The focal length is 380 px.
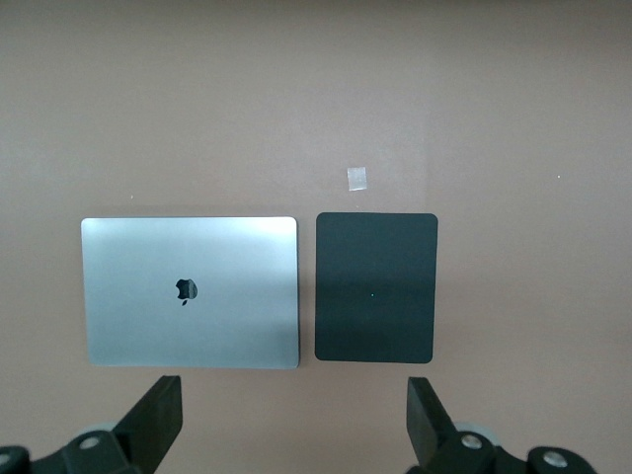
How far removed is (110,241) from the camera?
1.739 feet

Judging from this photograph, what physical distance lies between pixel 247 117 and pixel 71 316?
38.5 centimetres

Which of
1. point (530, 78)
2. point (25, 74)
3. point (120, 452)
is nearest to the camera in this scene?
point (120, 452)

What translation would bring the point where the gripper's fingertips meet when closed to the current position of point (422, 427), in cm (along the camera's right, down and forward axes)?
(4.5, -0.1, -3.8)

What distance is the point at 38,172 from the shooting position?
0.539 meters

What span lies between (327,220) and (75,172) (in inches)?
14.25

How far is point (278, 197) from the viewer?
0.523 m

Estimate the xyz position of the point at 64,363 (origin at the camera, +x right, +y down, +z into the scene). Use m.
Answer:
(-0.376, 0.181, 0.560)

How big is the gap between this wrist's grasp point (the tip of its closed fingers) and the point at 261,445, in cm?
46.1

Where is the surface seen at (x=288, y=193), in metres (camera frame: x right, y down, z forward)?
(-0.041, -0.066, 0.522)

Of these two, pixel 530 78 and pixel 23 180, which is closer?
pixel 530 78

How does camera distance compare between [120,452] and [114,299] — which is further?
[114,299]

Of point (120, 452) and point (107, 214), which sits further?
point (107, 214)

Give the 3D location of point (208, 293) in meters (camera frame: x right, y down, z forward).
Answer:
(-0.152, 0.072, 0.528)

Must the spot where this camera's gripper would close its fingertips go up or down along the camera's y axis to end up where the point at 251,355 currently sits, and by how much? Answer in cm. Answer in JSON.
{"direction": "down", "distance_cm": 9.7}

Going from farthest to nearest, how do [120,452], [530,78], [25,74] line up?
[25,74], [530,78], [120,452]

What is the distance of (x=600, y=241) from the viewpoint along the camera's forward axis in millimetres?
505

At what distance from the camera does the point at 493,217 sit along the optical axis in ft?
1.674

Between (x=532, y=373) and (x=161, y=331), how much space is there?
1.708 feet

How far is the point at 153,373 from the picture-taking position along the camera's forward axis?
0.553 meters

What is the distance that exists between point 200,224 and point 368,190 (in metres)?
0.233

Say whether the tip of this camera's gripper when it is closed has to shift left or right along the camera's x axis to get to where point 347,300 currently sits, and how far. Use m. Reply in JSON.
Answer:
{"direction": "right", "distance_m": 0.049}

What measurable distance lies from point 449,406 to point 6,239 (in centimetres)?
67.9

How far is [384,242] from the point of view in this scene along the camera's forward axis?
51.9cm

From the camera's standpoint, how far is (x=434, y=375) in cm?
53.2

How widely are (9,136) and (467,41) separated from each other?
642 millimetres

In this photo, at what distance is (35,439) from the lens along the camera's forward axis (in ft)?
1.881
